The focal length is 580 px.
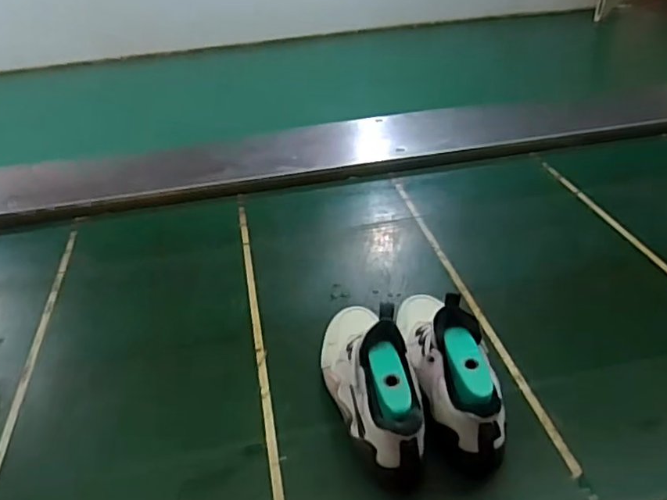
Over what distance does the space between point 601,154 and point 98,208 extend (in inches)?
39.69

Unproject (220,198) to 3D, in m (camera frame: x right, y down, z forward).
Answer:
(-0.218, -0.100, 1.108)

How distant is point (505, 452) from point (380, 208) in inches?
21.54

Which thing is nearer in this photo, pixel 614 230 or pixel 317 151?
pixel 614 230

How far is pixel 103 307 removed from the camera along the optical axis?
0.881 meters

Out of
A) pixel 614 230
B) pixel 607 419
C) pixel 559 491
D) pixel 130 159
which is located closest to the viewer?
pixel 559 491

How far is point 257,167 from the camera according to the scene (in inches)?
45.20

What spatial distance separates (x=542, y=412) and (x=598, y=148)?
74.0 cm

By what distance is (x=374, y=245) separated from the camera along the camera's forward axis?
97.1cm

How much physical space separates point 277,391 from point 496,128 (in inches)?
32.51

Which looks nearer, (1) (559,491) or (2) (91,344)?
(1) (559,491)

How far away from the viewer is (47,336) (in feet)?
2.738

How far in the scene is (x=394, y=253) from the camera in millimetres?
945

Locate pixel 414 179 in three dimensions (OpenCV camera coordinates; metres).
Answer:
(0.161, -0.141, 1.151)

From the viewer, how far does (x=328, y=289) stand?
0.881 meters

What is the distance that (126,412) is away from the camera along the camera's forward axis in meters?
0.722

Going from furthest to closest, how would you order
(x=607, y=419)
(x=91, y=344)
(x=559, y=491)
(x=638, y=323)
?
(x=91, y=344) > (x=638, y=323) > (x=607, y=419) > (x=559, y=491)

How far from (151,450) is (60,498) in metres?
0.102

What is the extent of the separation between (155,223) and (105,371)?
35.1 cm

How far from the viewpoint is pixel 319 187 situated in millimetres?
1137

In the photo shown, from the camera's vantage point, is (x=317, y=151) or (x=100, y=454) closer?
(x=100, y=454)

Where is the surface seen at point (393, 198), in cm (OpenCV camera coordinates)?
(11.4, -9.7, 109.0)

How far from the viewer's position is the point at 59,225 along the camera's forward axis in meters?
1.079
